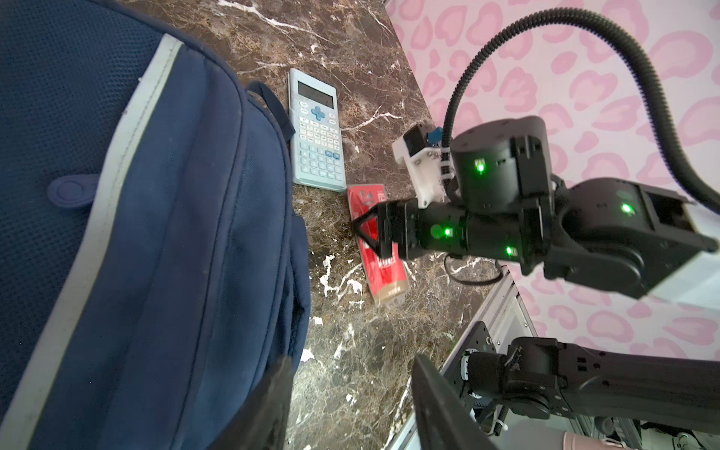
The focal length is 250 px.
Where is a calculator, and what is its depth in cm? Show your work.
Pixel: (316, 143)
Edges: (311, 76), (319, 187)
Size in pixels = sqrt((319 - 311)**2 + (187 - 76)**2) = 111 px
Actual size ~ 16.7 cm
Distance from the camera = focal length * actual size / size in pixels = 250 * 16.7 / 111 = 37.6 cm
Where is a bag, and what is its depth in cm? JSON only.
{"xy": [156, 277], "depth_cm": 13.1}
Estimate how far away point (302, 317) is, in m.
0.25
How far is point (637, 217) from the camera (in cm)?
16.9
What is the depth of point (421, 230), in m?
0.30
